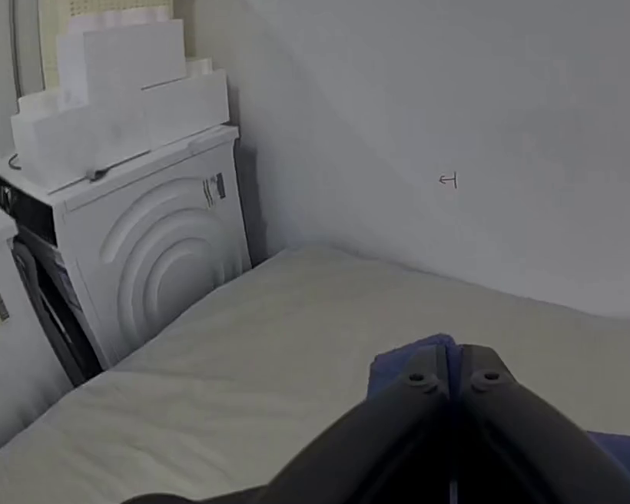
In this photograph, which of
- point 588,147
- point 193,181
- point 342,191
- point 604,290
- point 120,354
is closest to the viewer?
point 588,147

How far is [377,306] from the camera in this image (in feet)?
3.35

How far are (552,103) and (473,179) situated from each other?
262mm

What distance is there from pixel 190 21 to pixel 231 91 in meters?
0.31

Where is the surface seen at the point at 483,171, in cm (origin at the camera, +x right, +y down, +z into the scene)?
(38.5, -18.1, 93.5)

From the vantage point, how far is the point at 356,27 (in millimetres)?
963

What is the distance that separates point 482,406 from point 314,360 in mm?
817

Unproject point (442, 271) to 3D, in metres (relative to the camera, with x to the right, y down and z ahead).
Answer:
(0.333, 0.057, 1.130)

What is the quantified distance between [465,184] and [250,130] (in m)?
0.69

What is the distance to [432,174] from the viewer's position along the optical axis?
3.341 ft

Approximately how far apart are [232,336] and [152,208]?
0.36 m

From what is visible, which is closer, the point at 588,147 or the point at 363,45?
the point at 588,147

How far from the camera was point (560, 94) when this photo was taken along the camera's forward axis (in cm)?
74.9

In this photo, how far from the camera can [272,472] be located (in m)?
0.66

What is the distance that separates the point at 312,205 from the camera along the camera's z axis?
1302 mm

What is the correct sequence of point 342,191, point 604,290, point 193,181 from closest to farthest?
1. point 604,290
2. point 193,181
3. point 342,191

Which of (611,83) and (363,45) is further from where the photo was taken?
(363,45)

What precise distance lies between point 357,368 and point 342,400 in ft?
0.29

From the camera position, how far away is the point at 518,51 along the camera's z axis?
2.499 ft

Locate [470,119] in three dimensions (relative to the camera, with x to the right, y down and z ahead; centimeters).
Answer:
(34.3, -29.6, 89.7)

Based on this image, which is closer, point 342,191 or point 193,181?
point 193,181

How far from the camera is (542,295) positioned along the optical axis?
0.98 m

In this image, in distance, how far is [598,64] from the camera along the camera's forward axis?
0.67 m
